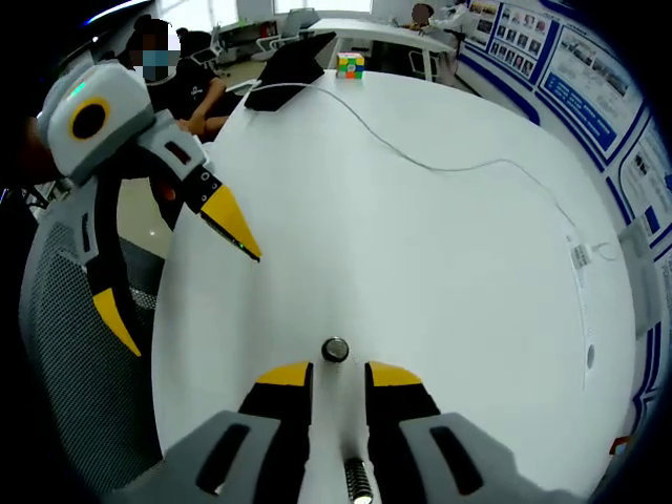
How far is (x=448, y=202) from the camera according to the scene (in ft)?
0.751

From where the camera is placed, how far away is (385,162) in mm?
250

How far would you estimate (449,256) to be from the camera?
0.201 metres

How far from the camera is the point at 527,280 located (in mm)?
193

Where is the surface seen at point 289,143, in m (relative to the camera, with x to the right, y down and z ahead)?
(-0.067, -0.154, 0.262)

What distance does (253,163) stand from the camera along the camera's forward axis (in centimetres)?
24.5

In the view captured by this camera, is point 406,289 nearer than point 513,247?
Yes

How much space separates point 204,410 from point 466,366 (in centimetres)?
23.7

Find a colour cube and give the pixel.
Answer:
[351, 64]

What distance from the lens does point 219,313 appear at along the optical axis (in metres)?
0.171

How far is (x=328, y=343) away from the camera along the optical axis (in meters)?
0.112

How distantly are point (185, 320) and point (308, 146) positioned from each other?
0.247 meters

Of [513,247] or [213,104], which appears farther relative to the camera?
[213,104]

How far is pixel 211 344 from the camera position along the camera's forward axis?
159 millimetres

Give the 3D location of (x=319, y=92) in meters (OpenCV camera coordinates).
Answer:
(-0.038, -0.317, 0.335)

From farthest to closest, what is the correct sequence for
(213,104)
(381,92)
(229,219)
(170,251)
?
(213,104)
(381,92)
(170,251)
(229,219)

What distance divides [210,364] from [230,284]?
0.251ft

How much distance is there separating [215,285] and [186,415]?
13.4cm
